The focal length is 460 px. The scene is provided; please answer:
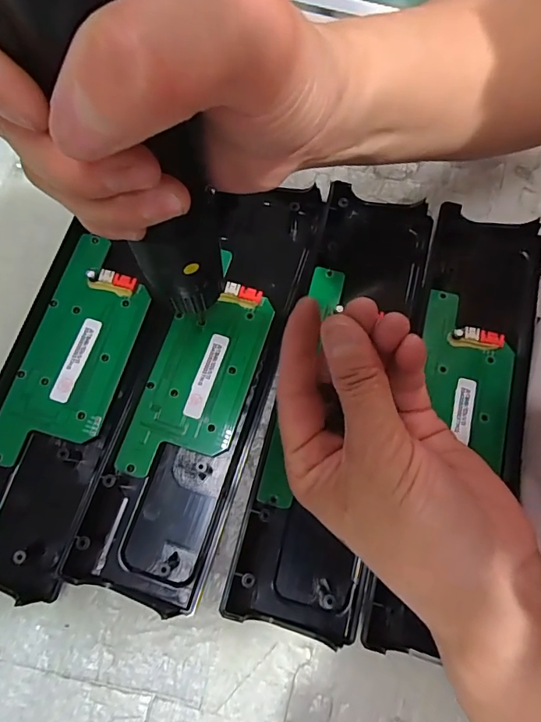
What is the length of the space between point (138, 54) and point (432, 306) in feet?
0.747

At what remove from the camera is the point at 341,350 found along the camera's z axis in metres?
0.167

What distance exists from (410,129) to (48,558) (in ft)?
0.872

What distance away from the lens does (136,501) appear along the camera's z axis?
0.243 m

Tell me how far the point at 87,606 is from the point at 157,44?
9.80 inches

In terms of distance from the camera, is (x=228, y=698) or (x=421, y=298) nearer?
(x=228, y=698)

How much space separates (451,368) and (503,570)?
129 mm

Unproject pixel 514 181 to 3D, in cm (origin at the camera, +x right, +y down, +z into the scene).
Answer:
(16.5, -12.1, 30.9)

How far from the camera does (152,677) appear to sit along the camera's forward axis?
226mm

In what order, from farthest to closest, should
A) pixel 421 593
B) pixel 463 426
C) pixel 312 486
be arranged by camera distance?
pixel 463 426, pixel 312 486, pixel 421 593

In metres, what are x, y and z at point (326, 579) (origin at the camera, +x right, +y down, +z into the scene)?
(0.029, 0.114, 0.239)

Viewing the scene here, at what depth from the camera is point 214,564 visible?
9.55 inches

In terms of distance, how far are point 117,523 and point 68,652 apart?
2.51 inches

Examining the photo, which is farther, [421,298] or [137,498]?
[421,298]

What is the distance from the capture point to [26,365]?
0.255 metres

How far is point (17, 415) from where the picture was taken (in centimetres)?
24.7

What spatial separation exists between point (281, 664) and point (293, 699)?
0.054ft

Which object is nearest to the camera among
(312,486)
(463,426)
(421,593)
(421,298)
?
(421,593)

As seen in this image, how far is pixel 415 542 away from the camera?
0.489ft

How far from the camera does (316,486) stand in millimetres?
182

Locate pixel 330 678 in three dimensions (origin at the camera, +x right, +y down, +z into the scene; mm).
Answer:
(30, 157, 227)

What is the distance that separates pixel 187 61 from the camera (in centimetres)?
8.4

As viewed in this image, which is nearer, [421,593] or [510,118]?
[421,593]
